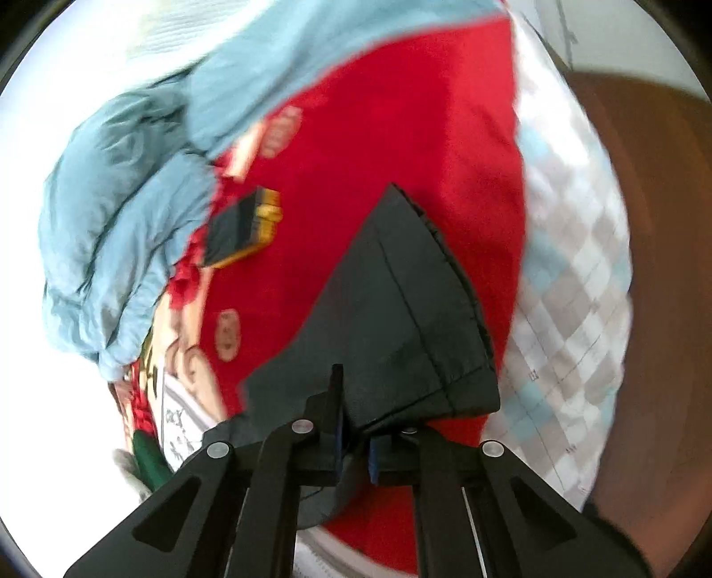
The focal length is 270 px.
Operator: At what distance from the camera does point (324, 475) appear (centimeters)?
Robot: 6.5 centimeters
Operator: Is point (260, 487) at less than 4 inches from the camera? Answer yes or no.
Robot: yes
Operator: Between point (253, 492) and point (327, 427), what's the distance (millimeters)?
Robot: 32 millimeters
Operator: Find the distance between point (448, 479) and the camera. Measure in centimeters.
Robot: 5.2 centimeters
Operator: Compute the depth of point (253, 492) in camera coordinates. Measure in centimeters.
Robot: 4.8 centimeters
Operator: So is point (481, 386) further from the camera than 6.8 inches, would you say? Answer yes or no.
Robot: no
